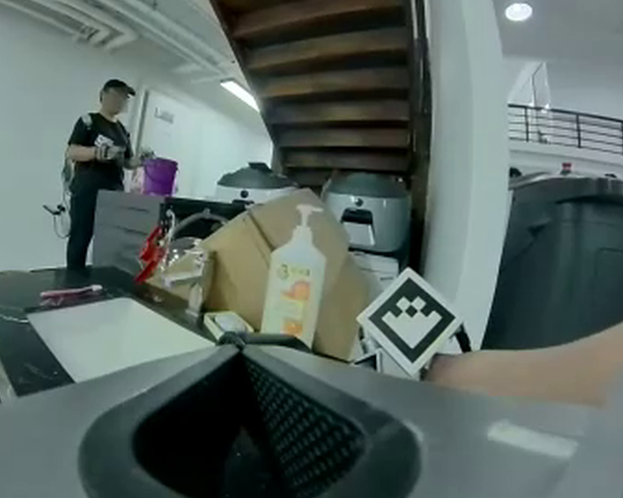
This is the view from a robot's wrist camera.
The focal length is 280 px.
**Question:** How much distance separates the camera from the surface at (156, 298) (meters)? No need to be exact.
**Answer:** 0.72 m from the camera.

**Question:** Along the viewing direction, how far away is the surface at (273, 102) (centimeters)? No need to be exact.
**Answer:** The surface at (273, 102) sits about 223 cm away.

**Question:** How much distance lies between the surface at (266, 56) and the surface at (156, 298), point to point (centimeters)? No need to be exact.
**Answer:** approx 192 cm

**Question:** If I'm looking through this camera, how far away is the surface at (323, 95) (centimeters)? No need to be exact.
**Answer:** I'd say 201 cm.

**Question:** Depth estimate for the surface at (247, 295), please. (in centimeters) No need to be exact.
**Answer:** I'd estimate 66 cm.

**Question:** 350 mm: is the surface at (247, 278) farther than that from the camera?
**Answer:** yes

